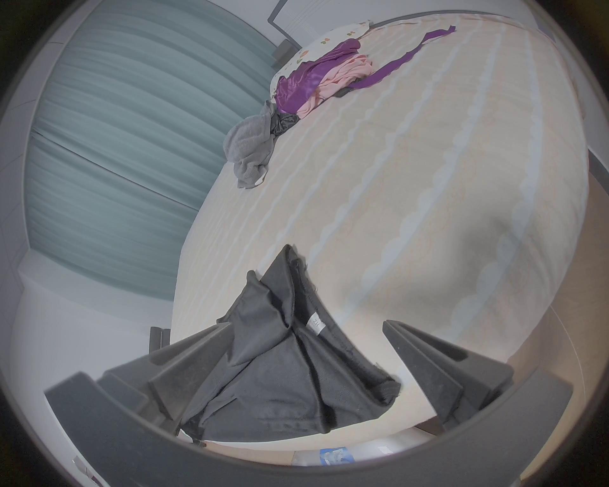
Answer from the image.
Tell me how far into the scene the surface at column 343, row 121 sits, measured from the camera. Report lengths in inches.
The camera is 9.7 inches from the surface at column 343, row 121.
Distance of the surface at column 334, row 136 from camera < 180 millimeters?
no
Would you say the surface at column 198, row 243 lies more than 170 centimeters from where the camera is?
no
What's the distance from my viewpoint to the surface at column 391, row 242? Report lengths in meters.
It's 0.137 meters away.
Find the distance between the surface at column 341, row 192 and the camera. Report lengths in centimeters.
It's about 19.8 centimeters away.
